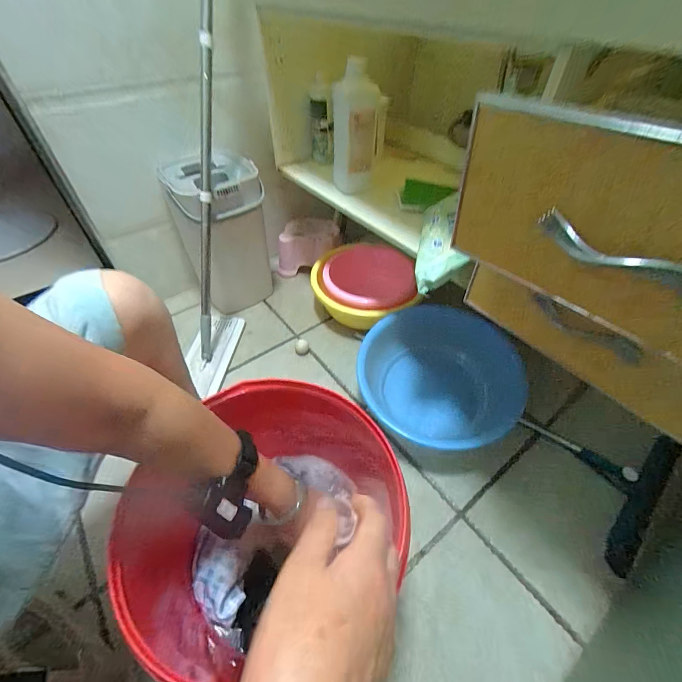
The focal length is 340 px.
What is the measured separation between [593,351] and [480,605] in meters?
0.478

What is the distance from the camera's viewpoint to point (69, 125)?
80.4 centimetres

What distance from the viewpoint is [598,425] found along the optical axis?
2.558 feet

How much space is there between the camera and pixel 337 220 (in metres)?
1.081

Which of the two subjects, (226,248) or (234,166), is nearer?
(234,166)

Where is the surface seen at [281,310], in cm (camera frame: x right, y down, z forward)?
(-20.9, -10.7, 119.2)

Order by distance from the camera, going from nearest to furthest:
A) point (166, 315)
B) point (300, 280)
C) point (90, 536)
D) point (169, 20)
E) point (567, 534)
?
point (166, 315), point (90, 536), point (567, 534), point (169, 20), point (300, 280)

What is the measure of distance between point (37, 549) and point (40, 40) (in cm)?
97.9

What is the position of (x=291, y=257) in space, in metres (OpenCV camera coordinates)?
(-0.166, -0.280, 1.144)

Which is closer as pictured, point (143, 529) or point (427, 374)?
point (143, 529)

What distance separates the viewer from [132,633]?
0.288m

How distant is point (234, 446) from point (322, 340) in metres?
0.651

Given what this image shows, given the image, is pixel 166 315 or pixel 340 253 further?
pixel 340 253

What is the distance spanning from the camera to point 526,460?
824 millimetres

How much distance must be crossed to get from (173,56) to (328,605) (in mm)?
1194

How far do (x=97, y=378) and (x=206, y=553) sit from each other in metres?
0.350

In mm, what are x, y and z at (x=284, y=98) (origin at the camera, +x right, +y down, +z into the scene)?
(-135, -583, 821)

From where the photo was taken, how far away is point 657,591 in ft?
1.954

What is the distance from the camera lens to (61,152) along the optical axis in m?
0.841

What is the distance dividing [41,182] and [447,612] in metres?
1.390

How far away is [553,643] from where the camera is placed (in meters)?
0.551

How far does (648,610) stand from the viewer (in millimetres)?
587

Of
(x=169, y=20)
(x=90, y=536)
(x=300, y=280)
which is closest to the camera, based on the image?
(x=90, y=536)
